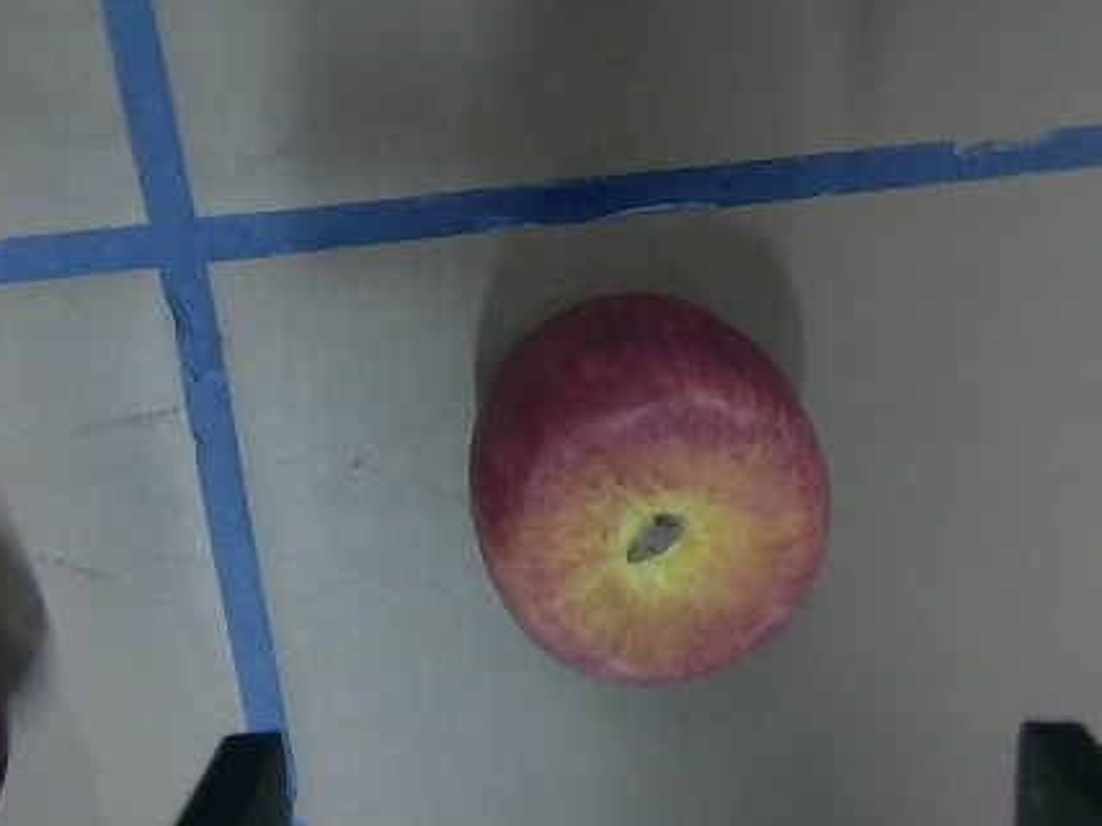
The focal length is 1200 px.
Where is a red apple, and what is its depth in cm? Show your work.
Pixel: (651, 502)
Opposite edges: (558, 316), (731, 662)
Apparent span = sqrt((731 - 558)^2 + (662 - 316)^2) = 387 px
Physical span ≈ 7.9 cm
Distance from the camera = focal length * physical span / apparent span = 1200 * 7.9 / 387 = 24.5 cm
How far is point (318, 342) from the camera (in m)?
0.269
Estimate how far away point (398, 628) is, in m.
0.297
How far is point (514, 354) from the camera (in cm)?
25.9
